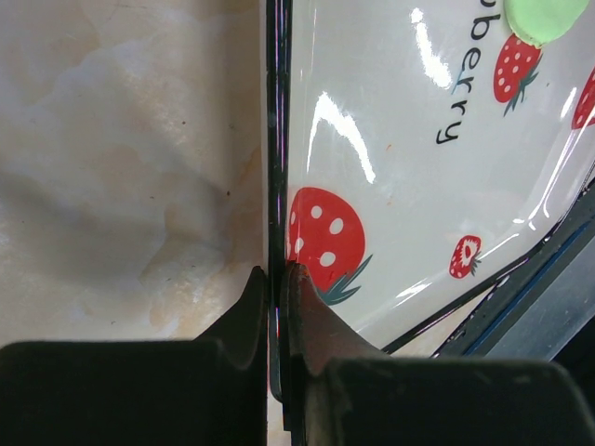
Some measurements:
Which of these two is further from the camera: pixel (249, 183), pixel (403, 282)?
=> Farther: pixel (403, 282)
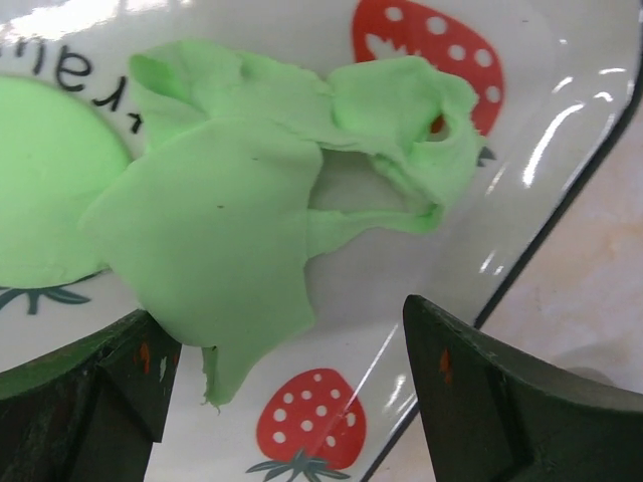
Which of these two is further from the camera: pixel (461, 359), pixel (135, 50)?
=> Farther: pixel (135, 50)
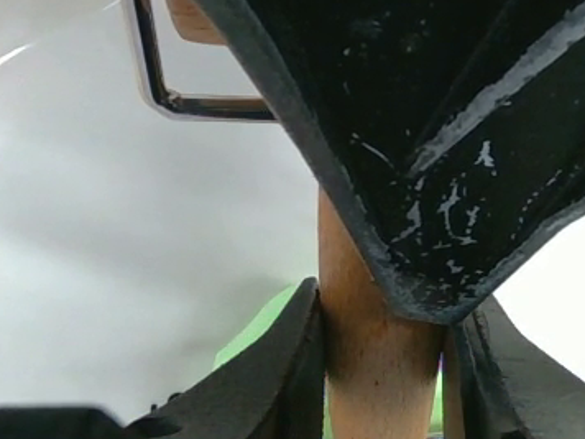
Which of these two is further from the camera: pixel (528, 158), pixel (225, 199)?
=> Farther: pixel (225, 199)
